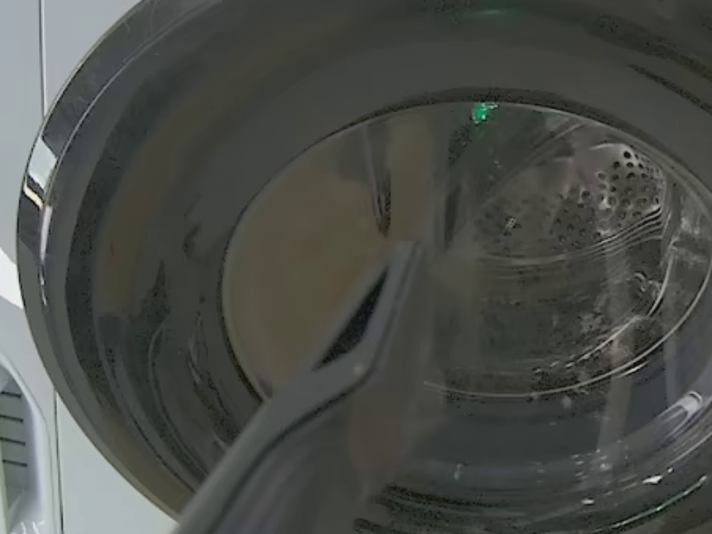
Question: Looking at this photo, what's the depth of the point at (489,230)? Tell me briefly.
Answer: Around 46.5 cm.

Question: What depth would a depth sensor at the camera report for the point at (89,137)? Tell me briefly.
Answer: 37.1 cm from the camera.

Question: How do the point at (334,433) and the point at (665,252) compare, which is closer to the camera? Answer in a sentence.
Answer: The closer one is the point at (334,433).

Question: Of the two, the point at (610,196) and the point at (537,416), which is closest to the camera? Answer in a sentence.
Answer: It looks like the point at (610,196) is nearer.

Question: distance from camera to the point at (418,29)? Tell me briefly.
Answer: Estimated at 32.3 cm.

